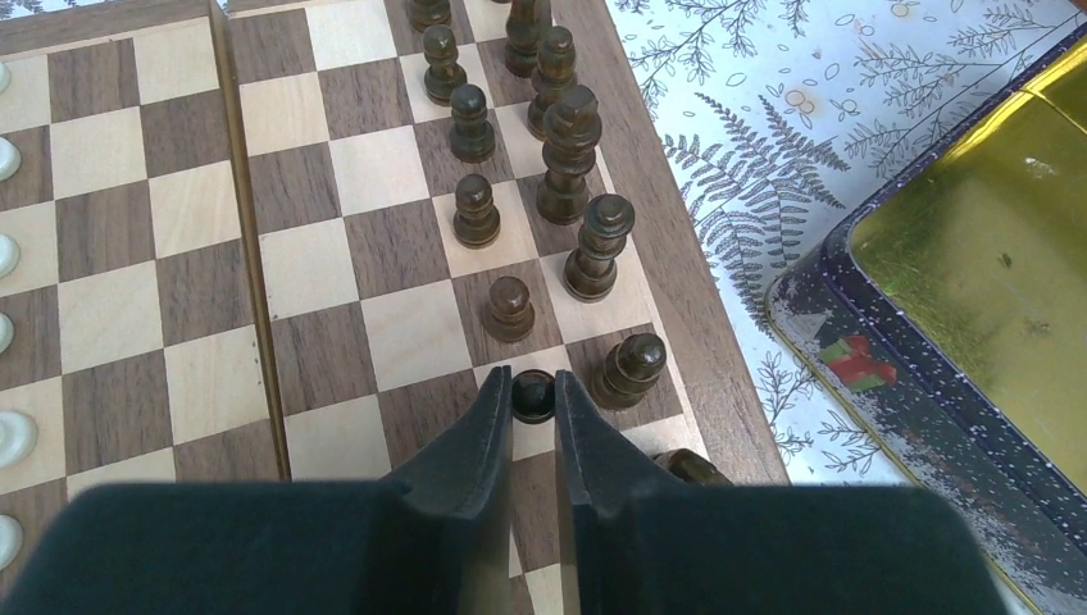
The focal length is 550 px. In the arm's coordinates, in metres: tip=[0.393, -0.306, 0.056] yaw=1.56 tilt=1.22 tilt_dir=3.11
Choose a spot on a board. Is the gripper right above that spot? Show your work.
Board: pixel (133, 365)
Going straight down, the gripper lands at: (535, 398)
Error right in the image ≈ -0.122 m
Error up in the image ≈ 0.009 m
Image right, in the arm's axes = (cos(yaw), sin(yaw)) = (cos(1.56), sin(1.56)) = (0.011, 1.000)
Image up, in the arm's axes = (-sin(yaw), cos(yaw)) = (-1.000, 0.011)
Move = error right × image right + error up × image up = -0.122 × (0.011, 1.000) + 0.009 × (-1.000, 0.011) = (-0.010, -0.122) m
New position = tip + move = (0.393, -0.306) + (-0.010, -0.122) = (0.383, -0.428) m
Length of the move = √((-0.010)² + (-0.122)²) = 0.122 m
Lined up (within 0.02 m)? 0.122 ≥ 0.02, so no
